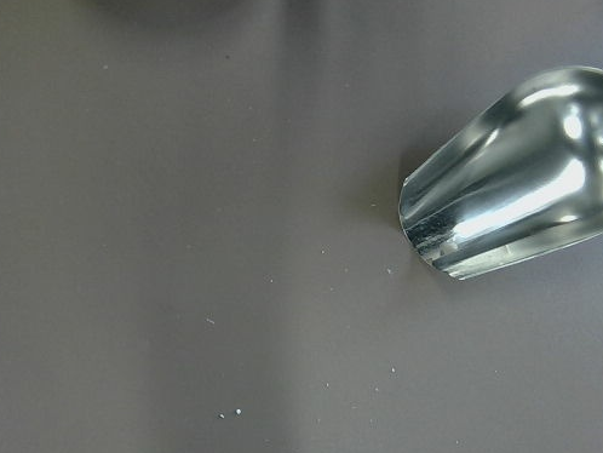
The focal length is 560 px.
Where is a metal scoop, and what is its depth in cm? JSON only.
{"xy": [530, 172], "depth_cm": 32.6}
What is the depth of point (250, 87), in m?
0.354
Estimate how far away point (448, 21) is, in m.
0.350
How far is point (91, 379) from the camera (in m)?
0.359
